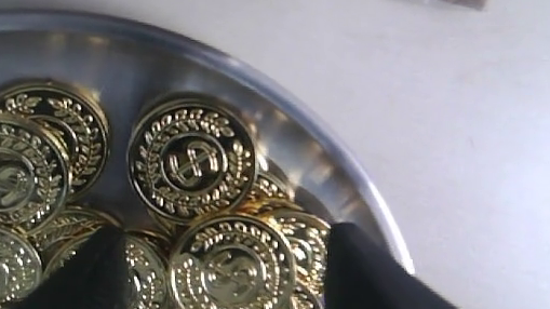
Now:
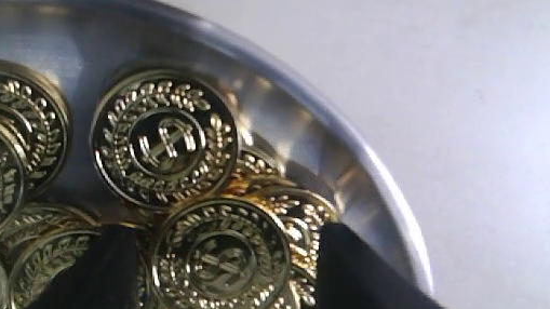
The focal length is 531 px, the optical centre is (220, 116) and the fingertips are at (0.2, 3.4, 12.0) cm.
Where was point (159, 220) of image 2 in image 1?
[180, 230]
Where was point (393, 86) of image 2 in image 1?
[394, 129]
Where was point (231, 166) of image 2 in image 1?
[248, 188]
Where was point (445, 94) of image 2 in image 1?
[440, 139]
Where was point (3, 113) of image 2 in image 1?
[56, 126]
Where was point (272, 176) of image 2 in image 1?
[283, 200]
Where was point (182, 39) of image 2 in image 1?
[211, 73]
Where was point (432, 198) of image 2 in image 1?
[425, 232]
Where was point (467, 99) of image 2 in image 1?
[459, 145]
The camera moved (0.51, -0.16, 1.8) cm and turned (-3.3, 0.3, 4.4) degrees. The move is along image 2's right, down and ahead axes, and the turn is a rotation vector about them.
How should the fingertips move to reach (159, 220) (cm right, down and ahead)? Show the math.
Same point in image 1: (180, 230)
Lens distortion: small
Corrected for the turn = (180, 230) rotated by (3.3, -0.3, -4.4) degrees = (185, 201)
Shift in x = 185 − 159 = 26 px
Pixels from centre = 185 − 220 = -35 px
Depth = (focal length × move right − pixels from centre × move ahead) / shift = (531 × 0.51 − (-35) × 1.8) / 26 = (270.81 − (-63)) / 26 = 333.81 / 26 = 12.8 cm
Right of the camera = (x − centre x) × depth / focal length = (159 − 220) × 12.8 / 531 = -1.5 cm
Down from the camera = (y − centre y) × depth / focal length = (220 − 116) × 12.8 / 531 = 2.5 cm
From the fingertips = (right, down, depth) − fingertips = (-1.5, 2.5, 12.8) − (0.2, 3.4, 12.0) = (-1.7, -0.9, 0.8) cm
Between the fingers? maybe
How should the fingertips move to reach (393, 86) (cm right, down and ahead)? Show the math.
Same point in image 1: (394, 129)
Lens distortion: small
Corrected for the turn = (394, 129) rotated by (3.3, -0.3, -4.4) degrees = (390, 85)
Shift in x = 390 − 393 = -3 px, too small to triangulate
Estimated depth ≈ 13.8 cm
Right of the camera = (x − centre x) × depth / focal length = (393 − 220) × 13.8 / 531 = 4.5 cm
Down from the camera = (y − centre y) × depth / focal length = (86 − 116) × 13.8 / 531 = -0.8 cm
From the fingertips = (right, down, depth) − fingertips = (4.5, -0.8, 13.8) − (0.2, 3.4, 12.0) = (4.3, -4.2, 1.8) cm
Between the fingers? no
